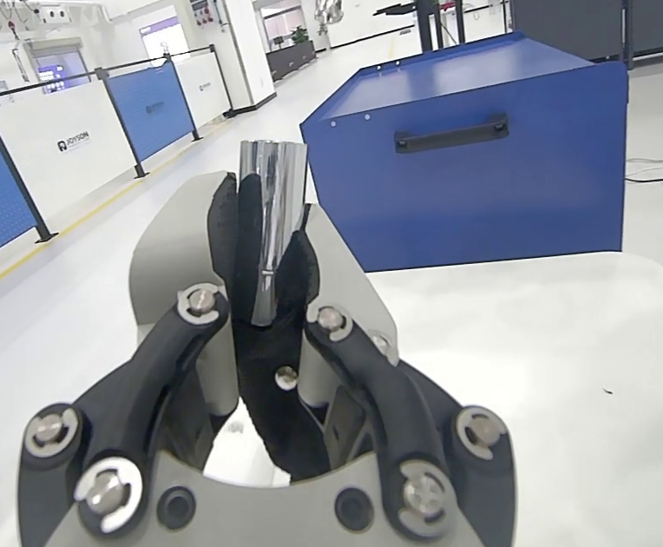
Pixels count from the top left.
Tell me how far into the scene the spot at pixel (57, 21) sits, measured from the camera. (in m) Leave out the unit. 4.69
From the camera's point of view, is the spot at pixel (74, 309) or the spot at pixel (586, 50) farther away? spot at pixel (586, 50)
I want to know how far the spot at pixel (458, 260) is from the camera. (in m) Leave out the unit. 0.65
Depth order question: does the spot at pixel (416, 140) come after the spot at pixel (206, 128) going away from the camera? No.
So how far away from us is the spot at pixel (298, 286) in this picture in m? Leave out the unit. 0.11
